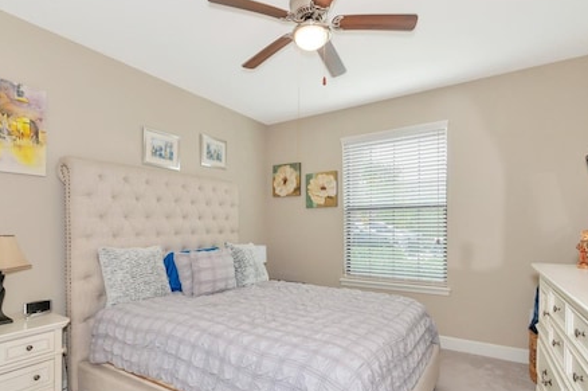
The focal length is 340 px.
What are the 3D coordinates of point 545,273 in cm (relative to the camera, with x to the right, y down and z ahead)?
(140, 44, 185)

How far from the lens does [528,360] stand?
3.06m

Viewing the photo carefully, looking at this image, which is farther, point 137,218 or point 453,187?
point 453,187

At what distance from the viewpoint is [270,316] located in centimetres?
215

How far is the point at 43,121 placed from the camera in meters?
2.52

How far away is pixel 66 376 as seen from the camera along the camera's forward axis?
2.51 metres

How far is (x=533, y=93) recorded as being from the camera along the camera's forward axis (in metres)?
3.13

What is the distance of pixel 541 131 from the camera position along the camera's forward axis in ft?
10.1

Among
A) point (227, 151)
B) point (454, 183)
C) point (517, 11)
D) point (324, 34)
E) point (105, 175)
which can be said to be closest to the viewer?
point (324, 34)

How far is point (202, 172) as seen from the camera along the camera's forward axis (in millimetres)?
3858

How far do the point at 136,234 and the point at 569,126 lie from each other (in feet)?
13.0

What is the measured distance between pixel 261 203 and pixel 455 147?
2576 millimetres

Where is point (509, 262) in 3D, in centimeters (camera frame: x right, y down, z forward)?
(206, 65, 319)

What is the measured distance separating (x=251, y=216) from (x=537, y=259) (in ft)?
10.6

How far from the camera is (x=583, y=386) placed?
1.23m

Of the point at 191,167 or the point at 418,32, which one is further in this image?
the point at 191,167

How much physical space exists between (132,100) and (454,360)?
3.94 m

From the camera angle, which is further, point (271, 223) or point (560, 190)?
point (271, 223)

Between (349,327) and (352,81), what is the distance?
244 cm

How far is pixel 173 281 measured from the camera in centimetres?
295

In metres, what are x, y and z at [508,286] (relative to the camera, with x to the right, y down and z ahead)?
(2.06, 0.88, 3.19)

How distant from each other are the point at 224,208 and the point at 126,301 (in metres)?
1.62

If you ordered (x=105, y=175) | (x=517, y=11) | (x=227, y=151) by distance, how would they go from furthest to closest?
(x=227, y=151) → (x=105, y=175) → (x=517, y=11)
